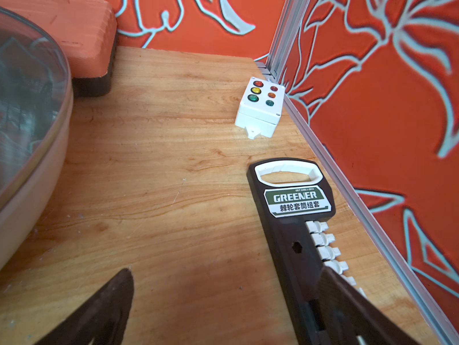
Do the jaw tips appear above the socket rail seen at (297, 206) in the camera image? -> No.
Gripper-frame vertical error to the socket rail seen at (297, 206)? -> Down by 3.4 centimetres.
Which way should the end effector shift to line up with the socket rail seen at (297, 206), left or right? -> Right.
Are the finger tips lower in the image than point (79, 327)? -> No.
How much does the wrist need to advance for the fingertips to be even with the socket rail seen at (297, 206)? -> Approximately 9.9 centimetres.
